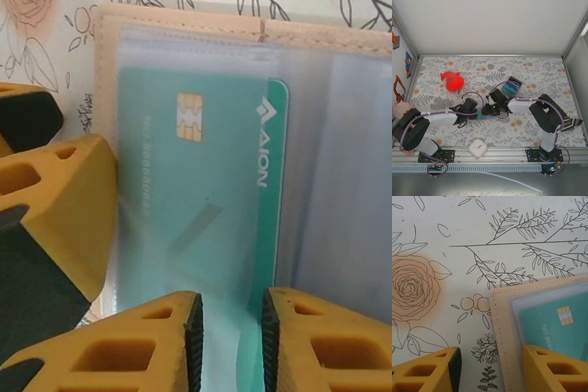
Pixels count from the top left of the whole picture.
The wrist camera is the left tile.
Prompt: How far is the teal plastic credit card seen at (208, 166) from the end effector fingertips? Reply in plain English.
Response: Distance from the claw tips to the teal plastic credit card seen at (208, 166) is estimated at 1.3 inches.

